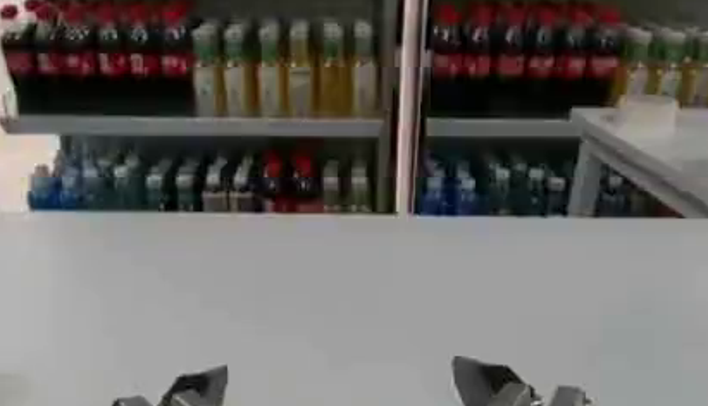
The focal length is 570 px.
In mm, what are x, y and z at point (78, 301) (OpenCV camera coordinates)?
(-224, 80, 447)

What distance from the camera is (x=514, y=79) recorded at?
1.36 meters

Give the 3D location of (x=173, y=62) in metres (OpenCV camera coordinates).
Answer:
(-0.411, -0.316, 1.307)

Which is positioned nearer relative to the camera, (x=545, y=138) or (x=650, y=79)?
(x=650, y=79)

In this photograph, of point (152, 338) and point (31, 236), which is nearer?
point (152, 338)

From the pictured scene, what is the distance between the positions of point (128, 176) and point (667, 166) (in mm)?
1145

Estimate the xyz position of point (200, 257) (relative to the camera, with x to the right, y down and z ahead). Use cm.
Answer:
(-14.4, 5.1, 52.6)

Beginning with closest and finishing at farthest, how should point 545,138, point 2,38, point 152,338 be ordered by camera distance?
point 152,338 < point 2,38 < point 545,138

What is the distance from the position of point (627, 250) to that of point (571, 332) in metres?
0.18

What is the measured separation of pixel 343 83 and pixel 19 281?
0.96 meters

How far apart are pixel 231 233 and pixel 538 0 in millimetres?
1294

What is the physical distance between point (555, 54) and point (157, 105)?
925 millimetres

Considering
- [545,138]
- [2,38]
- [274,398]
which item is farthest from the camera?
[545,138]

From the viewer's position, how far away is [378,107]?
1.35 meters

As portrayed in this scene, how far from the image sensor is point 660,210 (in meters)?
1.45

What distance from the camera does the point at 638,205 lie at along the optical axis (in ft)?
4.74

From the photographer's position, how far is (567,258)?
54.4 centimetres

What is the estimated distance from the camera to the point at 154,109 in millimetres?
1337

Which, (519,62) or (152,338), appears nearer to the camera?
(152,338)

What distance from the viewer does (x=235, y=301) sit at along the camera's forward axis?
1.490 ft

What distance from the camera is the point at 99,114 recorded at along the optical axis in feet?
4.31

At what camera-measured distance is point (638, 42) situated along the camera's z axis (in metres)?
1.34

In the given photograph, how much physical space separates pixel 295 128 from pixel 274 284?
0.89 metres
